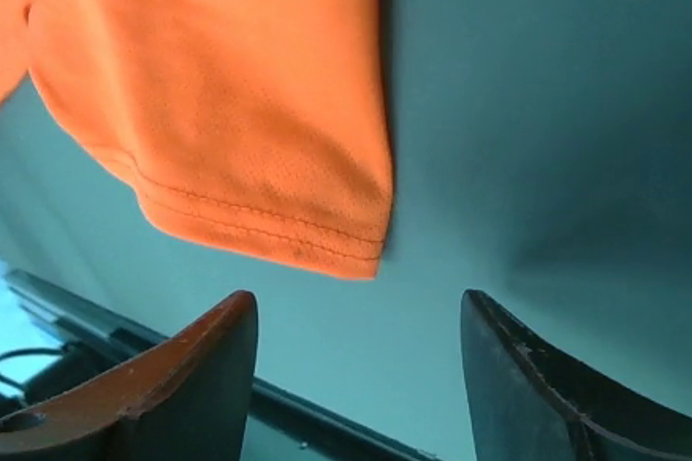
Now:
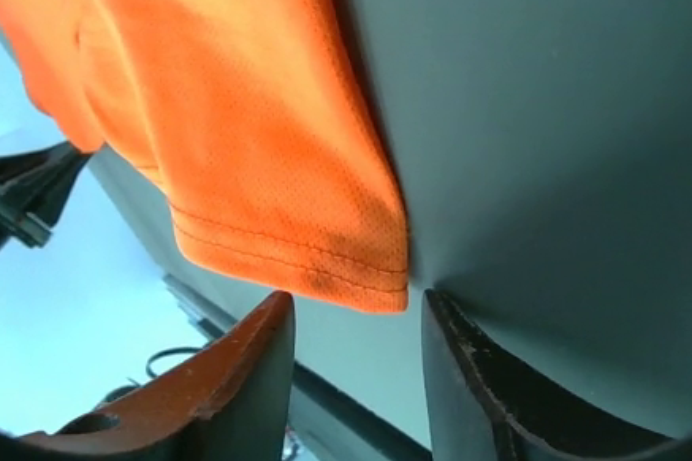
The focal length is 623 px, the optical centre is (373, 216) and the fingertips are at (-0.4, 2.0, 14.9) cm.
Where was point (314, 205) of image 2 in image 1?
[304, 182]
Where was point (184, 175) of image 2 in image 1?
[168, 150]
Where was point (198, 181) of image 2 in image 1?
[184, 157]
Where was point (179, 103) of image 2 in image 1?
[167, 84]
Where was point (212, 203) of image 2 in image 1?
[198, 178]
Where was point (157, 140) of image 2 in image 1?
[135, 116]
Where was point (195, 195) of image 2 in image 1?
[179, 170]
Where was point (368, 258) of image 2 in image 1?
[351, 229]
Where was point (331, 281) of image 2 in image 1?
[313, 250]
